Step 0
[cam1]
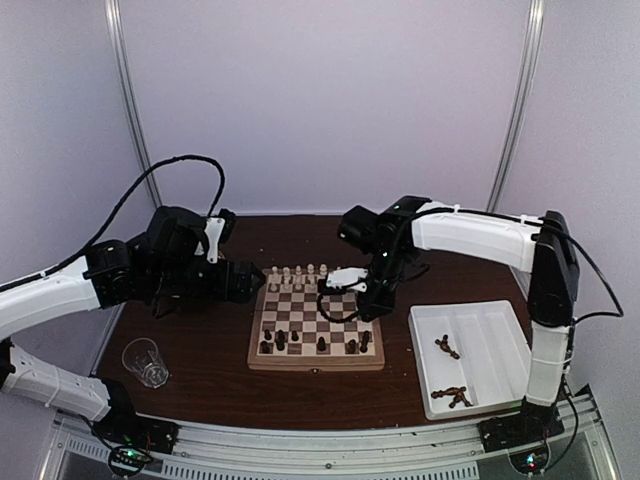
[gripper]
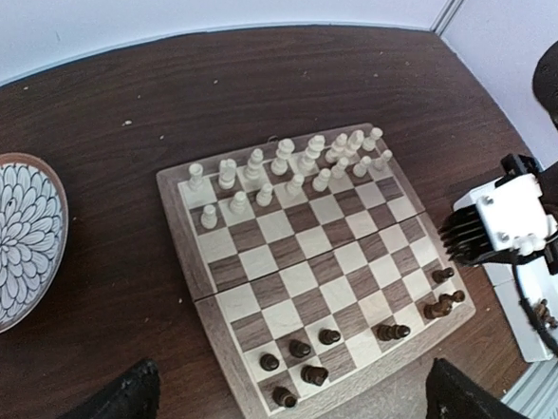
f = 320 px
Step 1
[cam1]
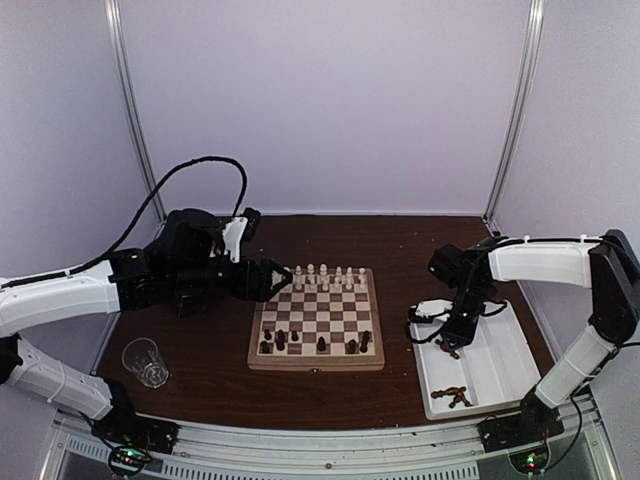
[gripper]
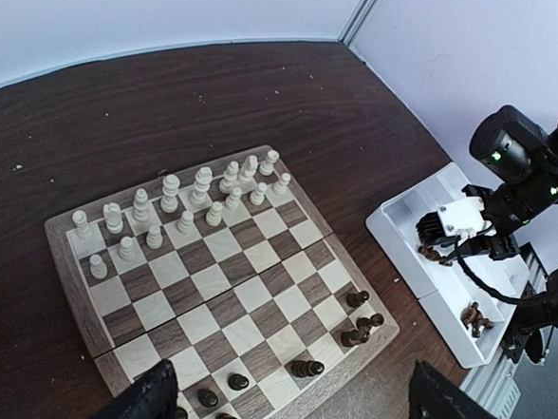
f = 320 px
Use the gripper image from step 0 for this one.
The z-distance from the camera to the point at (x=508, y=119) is 23 inches.
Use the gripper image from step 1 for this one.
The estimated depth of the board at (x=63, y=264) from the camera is 10 inches.
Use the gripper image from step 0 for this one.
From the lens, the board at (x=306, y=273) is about 12 inches away.
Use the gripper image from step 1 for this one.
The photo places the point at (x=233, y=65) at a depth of 21 inches.
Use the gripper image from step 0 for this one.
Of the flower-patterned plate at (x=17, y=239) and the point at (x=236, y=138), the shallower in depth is the flower-patterned plate at (x=17, y=239).
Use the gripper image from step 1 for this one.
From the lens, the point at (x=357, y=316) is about 13 inches away.
